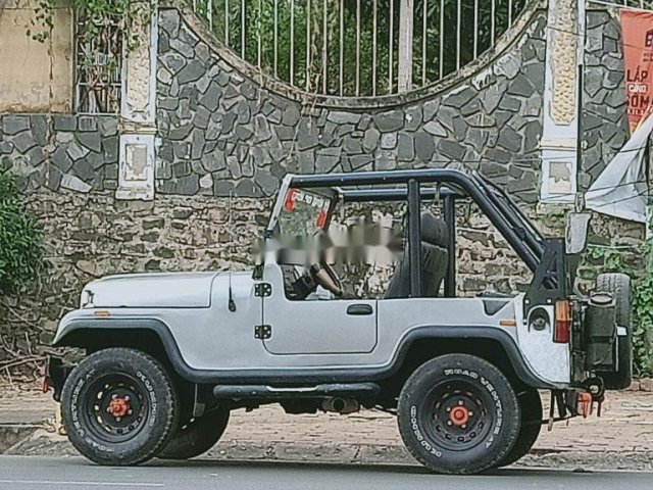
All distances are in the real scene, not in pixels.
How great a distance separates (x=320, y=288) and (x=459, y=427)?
55.8 inches

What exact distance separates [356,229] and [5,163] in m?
7.56

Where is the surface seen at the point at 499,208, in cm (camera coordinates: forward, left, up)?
(941, -121, 25)

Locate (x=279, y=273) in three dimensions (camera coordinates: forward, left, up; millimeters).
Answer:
(9516, 337, -199)

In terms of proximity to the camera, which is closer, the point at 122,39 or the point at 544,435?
the point at 544,435

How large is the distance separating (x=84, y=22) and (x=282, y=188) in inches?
286

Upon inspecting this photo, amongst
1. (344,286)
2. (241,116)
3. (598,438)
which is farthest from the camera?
(241,116)

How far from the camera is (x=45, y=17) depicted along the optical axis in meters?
16.1

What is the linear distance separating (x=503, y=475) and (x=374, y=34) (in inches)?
314

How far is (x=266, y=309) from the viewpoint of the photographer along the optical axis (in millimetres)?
9484

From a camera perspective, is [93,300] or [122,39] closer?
[93,300]

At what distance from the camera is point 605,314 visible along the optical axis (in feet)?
29.6

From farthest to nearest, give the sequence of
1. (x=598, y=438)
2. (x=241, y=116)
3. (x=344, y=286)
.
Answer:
(x=241, y=116), (x=598, y=438), (x=344, y=286)

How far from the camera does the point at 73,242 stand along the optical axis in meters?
16.2

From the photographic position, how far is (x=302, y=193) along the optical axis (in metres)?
9.84

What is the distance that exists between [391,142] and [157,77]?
114 inches

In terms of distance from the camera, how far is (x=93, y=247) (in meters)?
16.2

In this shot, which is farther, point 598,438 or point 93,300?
point 598,438

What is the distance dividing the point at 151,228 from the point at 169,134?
1145mm

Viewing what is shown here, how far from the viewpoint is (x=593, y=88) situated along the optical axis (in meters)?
15.5

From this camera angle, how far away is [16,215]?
1593 cm

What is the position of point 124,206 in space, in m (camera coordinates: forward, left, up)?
(16.06, 2.41, 0.46)

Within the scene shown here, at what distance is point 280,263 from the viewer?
376 inches
